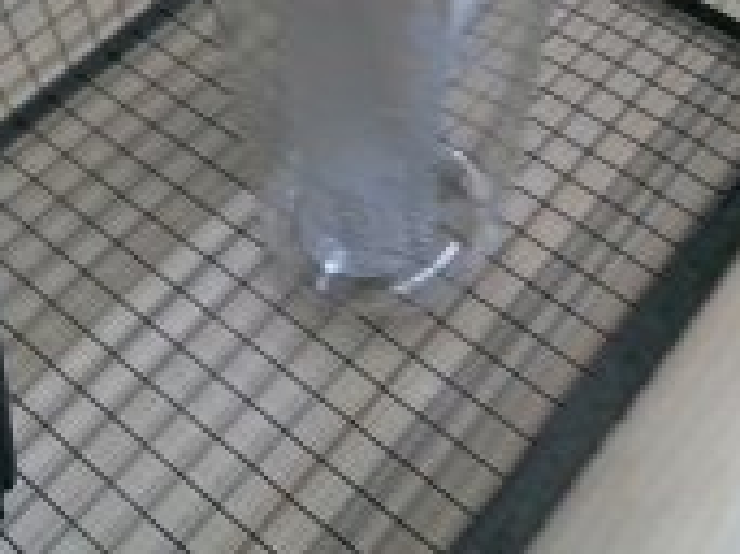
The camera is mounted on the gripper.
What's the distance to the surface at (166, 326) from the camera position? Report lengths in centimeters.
27.8 cm
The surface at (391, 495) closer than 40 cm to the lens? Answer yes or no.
yes
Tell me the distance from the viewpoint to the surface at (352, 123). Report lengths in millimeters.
190 mm
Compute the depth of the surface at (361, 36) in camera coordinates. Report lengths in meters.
0.168 m
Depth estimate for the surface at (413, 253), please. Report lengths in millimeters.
240 mm
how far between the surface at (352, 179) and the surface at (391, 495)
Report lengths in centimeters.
9.3 cm
